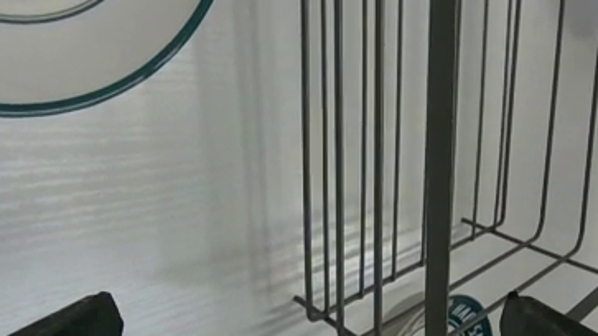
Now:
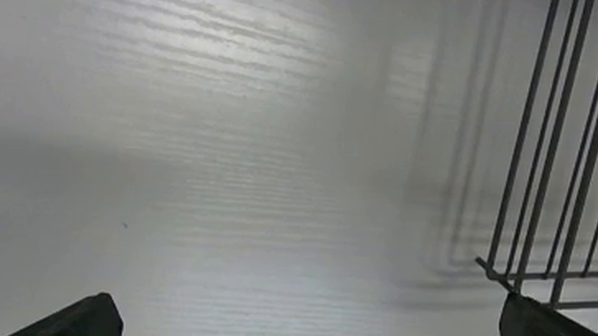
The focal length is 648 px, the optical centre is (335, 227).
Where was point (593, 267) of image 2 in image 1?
[399, 264]
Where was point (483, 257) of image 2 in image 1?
[300, 295]
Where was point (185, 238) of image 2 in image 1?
out of view
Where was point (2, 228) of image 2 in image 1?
out of view
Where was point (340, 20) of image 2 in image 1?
[86, 128]
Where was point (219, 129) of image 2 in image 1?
out of view
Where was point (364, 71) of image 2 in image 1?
[128, 170]
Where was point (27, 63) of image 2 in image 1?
out of view
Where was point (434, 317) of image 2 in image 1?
out of view
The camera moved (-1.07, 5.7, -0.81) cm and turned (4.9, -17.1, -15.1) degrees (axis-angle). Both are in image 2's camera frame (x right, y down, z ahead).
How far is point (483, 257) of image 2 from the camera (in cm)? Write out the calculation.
In image 1: (300, 295)
Lens distortion: small
Without the rotation = (300, 295) rotated by (-4.9, 17.1, 15.1) degrees = (470, 368)
Shift in y = 368 − 257 = 111 px
Pixels from centre = 368 − 227 = 141 px
Depth = (focal length × move down − pixels from centre × move ahead) / shift = (648 × 5.7 − 141 × (-0.81)) / 111 = (3693.6 − (-114.21)) / 111 = 3807.81 / 111 = 34.3 cm
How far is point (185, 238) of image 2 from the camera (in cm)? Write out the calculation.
In image 1: out of view, so can't triangulate
Depth ≈ 26.6 cm
